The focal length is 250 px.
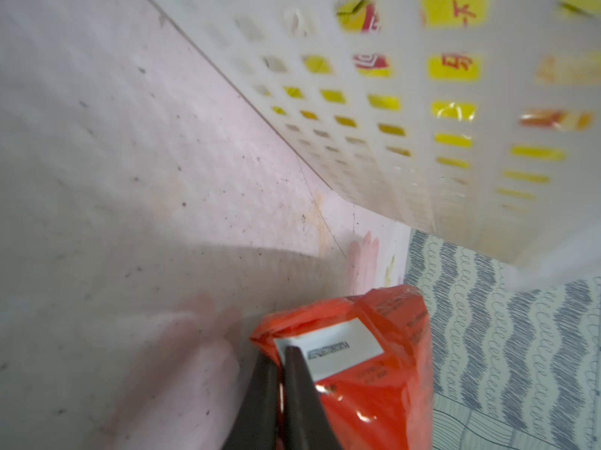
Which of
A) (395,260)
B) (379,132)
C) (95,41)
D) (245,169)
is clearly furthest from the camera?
(395,260)

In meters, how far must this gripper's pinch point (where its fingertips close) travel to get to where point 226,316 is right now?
0.03

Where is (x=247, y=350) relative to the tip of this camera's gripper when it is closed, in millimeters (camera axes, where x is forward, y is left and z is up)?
(28, 19, -9)

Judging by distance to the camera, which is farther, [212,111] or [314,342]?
[314,342]

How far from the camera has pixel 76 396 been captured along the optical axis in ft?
0.21

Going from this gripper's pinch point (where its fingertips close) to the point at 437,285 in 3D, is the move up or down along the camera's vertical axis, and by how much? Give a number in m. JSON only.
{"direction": "down", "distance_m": 0.064}

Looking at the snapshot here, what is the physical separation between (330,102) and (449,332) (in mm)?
555

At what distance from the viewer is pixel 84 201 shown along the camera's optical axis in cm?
5.9

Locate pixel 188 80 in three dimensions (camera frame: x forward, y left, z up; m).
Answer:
(0.076, 0.035, 0.043)

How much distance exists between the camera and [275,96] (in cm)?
8.7

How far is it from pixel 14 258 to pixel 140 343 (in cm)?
4.1

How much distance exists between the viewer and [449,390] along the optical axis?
49.3 centimetres

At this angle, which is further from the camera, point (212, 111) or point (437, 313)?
point (437, 313)

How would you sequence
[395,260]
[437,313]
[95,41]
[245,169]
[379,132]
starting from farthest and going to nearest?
[437,313] > [395,260] > [245,169] > [379,132] > [95,41]

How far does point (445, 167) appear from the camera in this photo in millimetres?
87

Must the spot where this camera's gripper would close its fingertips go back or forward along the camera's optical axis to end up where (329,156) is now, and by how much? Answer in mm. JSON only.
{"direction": "forward", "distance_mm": 25}

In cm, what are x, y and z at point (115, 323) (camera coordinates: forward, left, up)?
(7.0, 5.4, -2.7)

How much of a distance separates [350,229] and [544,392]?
467mm

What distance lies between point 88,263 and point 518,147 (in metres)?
0.11

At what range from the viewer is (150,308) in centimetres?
7.8

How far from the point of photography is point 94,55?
5.6 centimetres

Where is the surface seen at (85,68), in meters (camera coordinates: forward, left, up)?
(0.055, 0.051, 0.035)

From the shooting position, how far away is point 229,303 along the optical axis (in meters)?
0.11

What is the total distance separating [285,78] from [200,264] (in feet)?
0.22

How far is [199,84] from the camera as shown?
8.0 centimetres

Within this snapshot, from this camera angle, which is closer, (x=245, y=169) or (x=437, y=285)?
(x=245, y=169)

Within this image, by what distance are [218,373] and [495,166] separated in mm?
123
